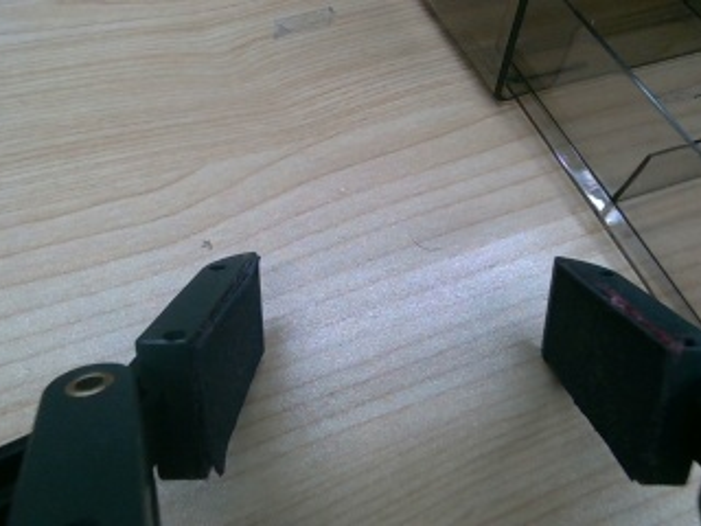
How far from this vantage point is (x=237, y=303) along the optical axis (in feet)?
0.28

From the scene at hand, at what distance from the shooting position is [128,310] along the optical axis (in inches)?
5.61

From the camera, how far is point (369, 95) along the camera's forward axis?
199 millimetres

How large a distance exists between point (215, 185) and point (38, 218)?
5.8 cm

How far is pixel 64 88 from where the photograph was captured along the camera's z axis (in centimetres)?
18.9

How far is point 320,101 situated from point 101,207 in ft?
0.30

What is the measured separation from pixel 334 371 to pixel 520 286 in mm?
70

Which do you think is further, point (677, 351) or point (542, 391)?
point (542, 391)

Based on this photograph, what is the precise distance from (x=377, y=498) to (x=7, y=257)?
13.3 centimetres

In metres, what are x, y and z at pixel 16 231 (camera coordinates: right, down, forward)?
(-0.108, -0.010, 0.155)

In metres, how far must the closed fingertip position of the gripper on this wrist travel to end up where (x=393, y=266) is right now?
0.05

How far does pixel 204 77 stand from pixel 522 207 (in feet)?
0.46

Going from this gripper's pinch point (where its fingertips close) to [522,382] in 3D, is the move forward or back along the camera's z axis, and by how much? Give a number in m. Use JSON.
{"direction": "forward", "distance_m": 0.032}

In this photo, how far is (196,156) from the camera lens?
17.8 centimetres

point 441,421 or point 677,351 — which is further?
point 441,421

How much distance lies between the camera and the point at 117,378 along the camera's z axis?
6.6 centimetres

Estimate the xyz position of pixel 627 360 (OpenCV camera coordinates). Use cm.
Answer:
(4.7, 1.7, 8.0)

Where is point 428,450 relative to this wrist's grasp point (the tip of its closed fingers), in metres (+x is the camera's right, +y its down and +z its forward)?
(0.010, 0.045, 0.020)

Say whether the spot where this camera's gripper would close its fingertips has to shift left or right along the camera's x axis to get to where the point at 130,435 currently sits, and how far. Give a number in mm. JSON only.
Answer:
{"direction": "left", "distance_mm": 37}

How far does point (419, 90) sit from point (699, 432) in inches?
6.54

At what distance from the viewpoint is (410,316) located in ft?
0.50

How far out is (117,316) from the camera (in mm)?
141

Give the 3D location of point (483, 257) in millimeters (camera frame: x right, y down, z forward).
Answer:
(46, -2, 164)

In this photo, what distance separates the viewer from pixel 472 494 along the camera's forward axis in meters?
0.13

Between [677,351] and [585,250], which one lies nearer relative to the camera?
[677,351]
